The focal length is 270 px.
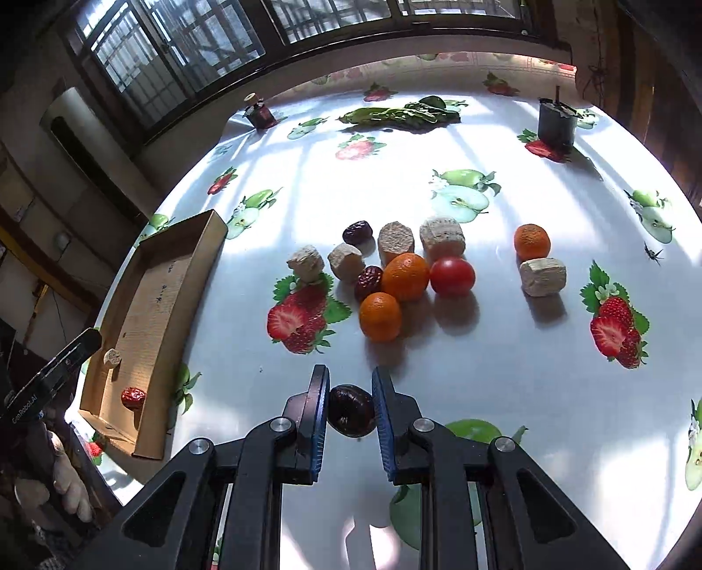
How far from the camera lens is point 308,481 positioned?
69mm

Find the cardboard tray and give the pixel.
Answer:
(176, 281)

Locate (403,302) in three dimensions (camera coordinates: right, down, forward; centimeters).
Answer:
(4.2, 0.0, 19.7)

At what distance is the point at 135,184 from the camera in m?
1.33

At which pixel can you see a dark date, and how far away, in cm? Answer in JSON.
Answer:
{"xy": [351, 410], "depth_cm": 11.6}

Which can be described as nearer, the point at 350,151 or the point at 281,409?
the point at 281,409

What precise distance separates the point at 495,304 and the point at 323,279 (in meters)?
0.14

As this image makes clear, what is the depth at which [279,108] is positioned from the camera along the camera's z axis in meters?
0.55

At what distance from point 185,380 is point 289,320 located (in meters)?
0.13

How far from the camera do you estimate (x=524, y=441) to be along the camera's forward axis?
0.12m

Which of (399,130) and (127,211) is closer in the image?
(399,130)

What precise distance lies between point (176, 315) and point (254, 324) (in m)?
0.09

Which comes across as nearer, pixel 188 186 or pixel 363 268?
pixel 363 268

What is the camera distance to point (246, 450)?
0.07 meters

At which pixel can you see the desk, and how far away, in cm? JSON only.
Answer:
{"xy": [505, 364], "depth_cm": 15.1}

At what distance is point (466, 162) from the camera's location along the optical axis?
0.26 metres

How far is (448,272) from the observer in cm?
17.1

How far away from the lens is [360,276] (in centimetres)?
20.1

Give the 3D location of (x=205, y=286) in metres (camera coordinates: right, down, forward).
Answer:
(-0.163, -0.019, 0.282)

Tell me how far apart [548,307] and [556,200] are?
0.13m
